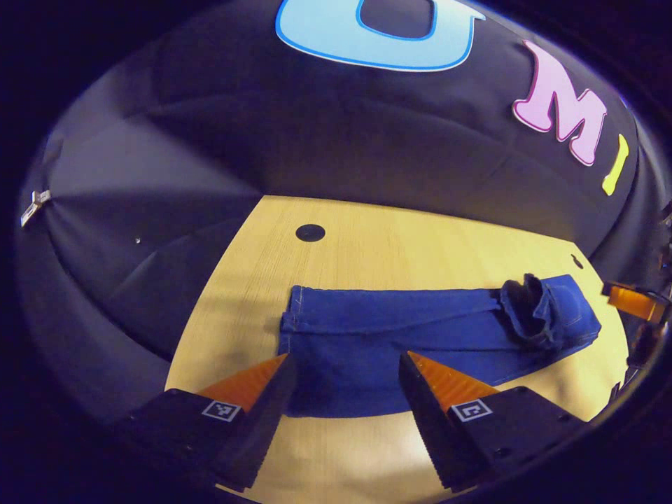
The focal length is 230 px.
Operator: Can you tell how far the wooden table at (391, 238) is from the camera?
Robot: From where the picture was taken, the wooden table at (391, 238) is about 16.6 in away.
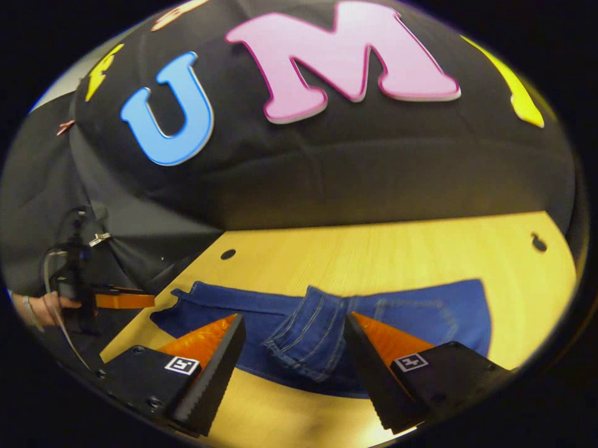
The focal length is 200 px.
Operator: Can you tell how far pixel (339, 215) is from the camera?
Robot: From where the picture was taken, pixel (339, 215) is about 18.8 in away.
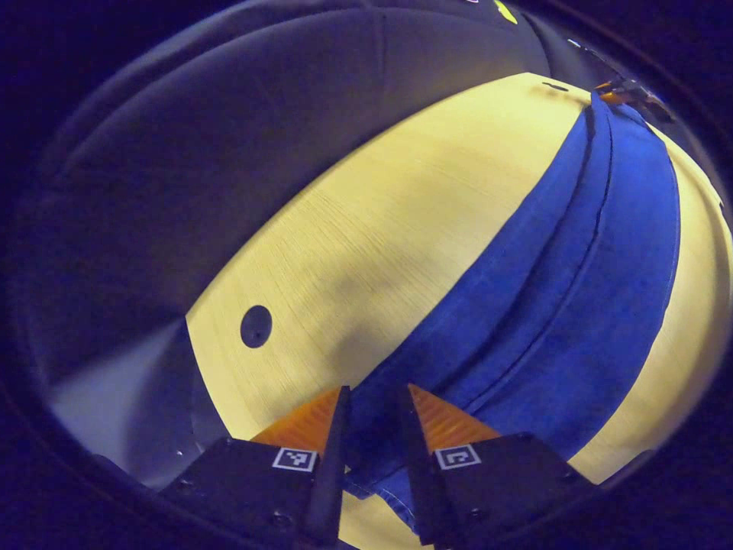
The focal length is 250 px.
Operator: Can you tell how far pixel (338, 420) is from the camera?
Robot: From where the picture was taken, pixel (338, 420) is about 3.8 in away.
